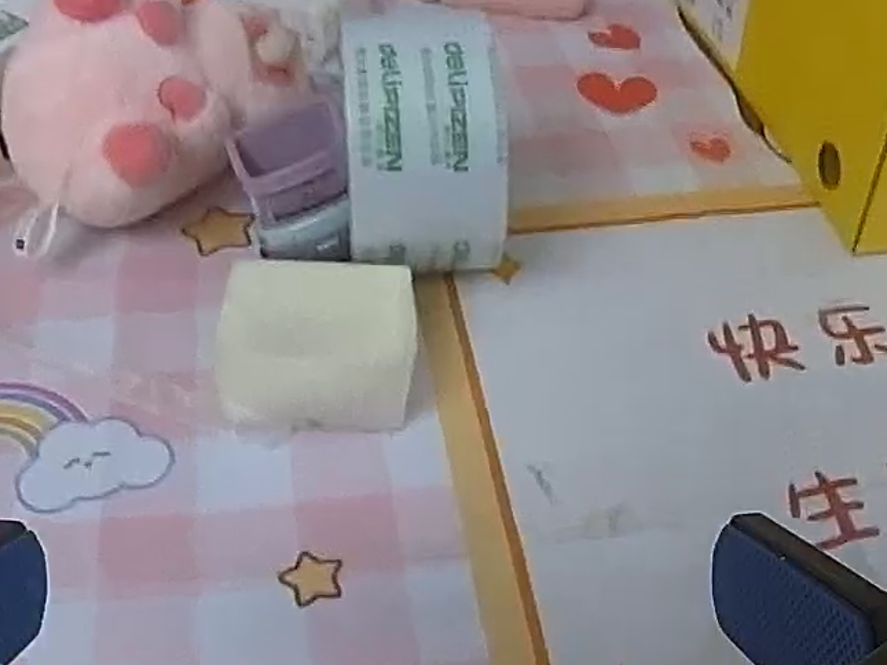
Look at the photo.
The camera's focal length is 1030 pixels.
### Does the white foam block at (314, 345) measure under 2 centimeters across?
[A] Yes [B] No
B

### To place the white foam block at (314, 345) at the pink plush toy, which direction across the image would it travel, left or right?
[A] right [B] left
B

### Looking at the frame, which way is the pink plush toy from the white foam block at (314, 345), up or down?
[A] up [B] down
A

